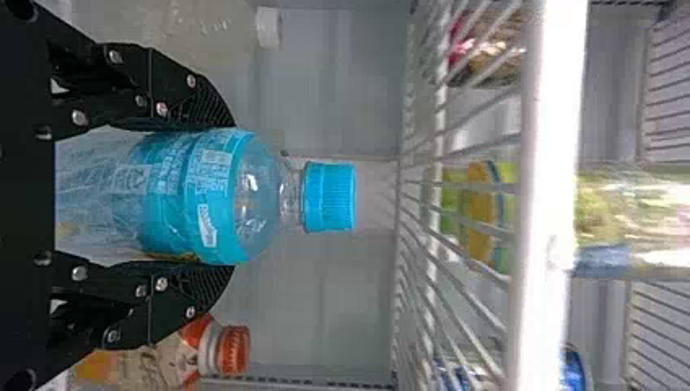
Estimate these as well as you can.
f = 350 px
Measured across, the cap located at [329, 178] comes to 2 centimetres.
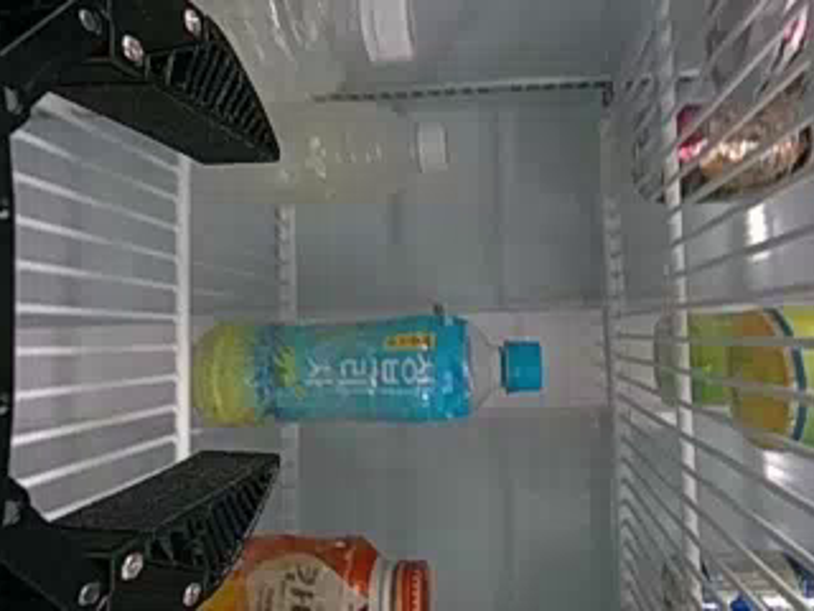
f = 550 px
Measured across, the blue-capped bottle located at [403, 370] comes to 5 centimetres.
